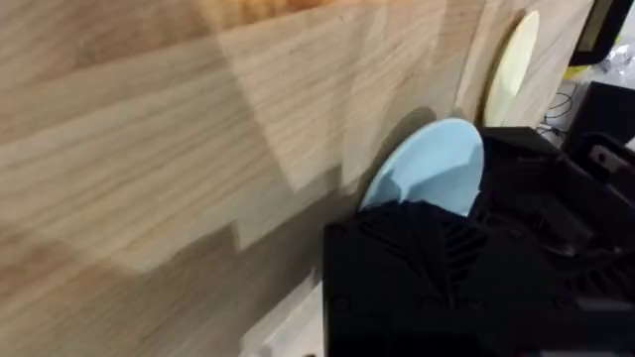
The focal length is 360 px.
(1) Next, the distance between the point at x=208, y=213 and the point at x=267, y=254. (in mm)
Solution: 40
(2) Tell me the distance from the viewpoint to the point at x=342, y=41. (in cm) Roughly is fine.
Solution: 13
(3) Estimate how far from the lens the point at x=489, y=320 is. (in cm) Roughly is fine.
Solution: 11
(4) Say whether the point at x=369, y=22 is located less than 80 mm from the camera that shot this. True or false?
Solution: false
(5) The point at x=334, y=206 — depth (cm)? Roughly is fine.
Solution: 17
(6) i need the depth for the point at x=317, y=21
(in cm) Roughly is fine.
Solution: 11
